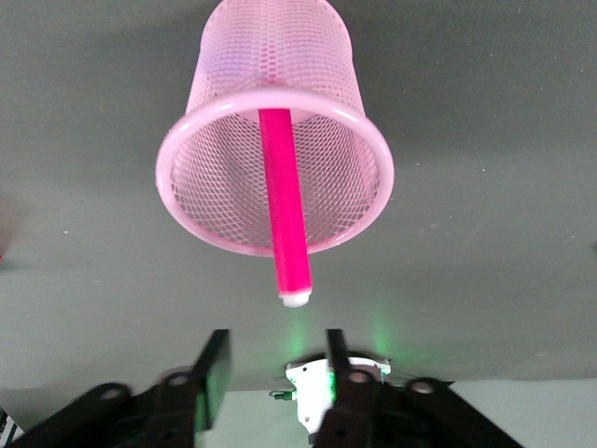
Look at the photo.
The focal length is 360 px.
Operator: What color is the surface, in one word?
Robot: Gray
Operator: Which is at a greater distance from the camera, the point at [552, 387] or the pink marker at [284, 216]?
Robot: the point at [552, 387]
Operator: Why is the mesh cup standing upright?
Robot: It isn't upright; the mesh cup is lying on its side.
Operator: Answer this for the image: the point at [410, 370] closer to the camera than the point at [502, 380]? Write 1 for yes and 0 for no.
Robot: 1
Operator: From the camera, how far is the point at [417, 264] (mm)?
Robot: 380 mm
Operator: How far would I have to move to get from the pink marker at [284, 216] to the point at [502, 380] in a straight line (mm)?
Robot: 888 mm
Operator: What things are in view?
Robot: Pink mesh cup, pink marker, black gripper, white device with green light
